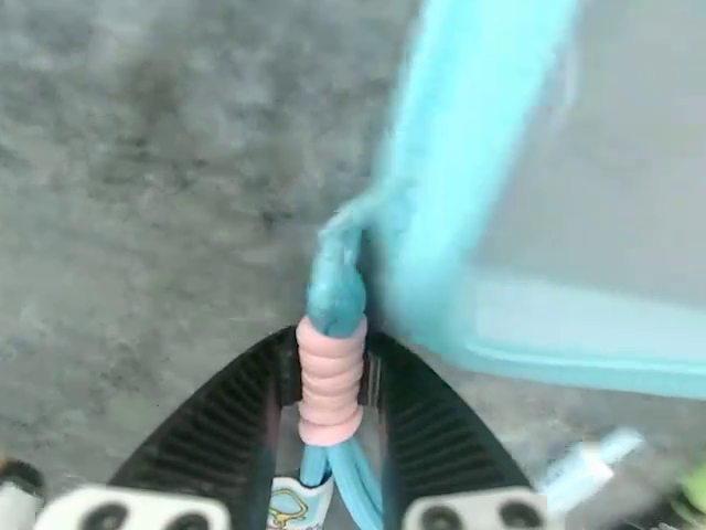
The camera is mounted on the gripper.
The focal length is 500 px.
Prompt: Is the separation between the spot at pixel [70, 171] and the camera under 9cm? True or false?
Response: False

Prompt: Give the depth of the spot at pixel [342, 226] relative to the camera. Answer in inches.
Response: 4.4in

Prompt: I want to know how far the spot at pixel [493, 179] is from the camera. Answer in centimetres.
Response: 11.0cm

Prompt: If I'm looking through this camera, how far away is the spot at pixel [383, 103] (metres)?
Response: 0.104m

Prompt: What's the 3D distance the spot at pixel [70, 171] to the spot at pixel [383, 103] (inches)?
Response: 2.8in

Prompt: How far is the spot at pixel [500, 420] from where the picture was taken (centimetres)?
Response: 14.8cm

